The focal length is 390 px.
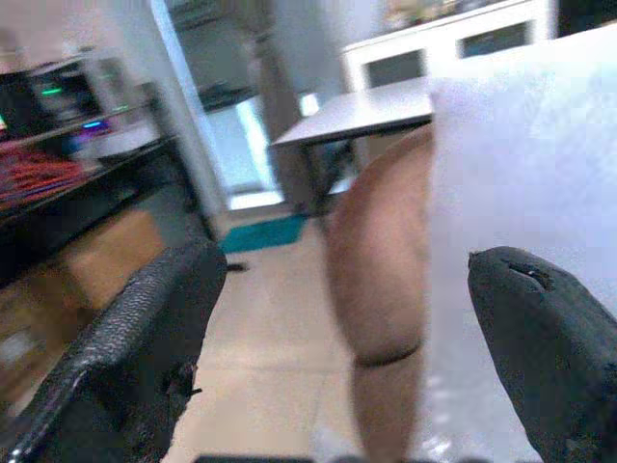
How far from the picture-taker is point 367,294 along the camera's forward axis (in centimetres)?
68.3

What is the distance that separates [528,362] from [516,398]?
0.036 ft

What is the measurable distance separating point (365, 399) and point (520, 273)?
67.8 cm

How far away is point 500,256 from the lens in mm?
88

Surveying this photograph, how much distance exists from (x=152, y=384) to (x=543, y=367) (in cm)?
6.8

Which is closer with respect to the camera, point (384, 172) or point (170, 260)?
point (170, 260)

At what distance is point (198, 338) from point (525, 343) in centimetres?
6.6

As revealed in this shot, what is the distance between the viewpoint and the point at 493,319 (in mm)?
89

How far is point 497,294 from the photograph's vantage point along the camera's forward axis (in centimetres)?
8.6

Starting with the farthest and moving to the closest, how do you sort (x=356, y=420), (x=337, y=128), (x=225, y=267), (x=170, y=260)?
(x=337, y=128)
(x=356, y=420)
(x=225, y=267)
(x=170, y=260)

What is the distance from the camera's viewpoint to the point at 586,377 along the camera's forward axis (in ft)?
0.20

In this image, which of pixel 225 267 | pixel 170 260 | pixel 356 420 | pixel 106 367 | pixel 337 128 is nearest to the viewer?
pixel 106 367

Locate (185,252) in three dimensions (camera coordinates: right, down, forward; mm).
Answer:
(-28, 4, 84)

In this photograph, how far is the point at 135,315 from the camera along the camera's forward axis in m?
0.06

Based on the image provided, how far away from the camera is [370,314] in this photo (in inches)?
27.04

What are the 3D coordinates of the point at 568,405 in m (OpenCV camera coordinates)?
(0.041, 0.028, 0.064)

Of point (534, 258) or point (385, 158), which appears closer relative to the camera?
point (534, 258)

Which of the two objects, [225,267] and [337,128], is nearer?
[225,267]

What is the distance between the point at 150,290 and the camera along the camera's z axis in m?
0.07

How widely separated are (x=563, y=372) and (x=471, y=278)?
0.04m

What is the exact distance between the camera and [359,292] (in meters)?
0.68

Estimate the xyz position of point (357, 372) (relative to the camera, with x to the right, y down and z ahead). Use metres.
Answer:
(0.081, 0.270, 0.756)
